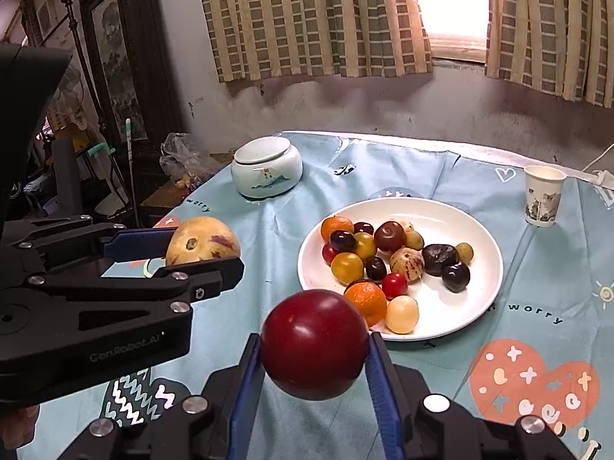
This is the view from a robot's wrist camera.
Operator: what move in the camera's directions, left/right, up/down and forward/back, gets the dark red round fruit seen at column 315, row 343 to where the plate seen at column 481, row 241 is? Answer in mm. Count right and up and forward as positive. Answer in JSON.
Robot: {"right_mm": 216, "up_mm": 49, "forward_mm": 299}
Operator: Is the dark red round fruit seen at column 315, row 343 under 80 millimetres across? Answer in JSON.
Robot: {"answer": true}
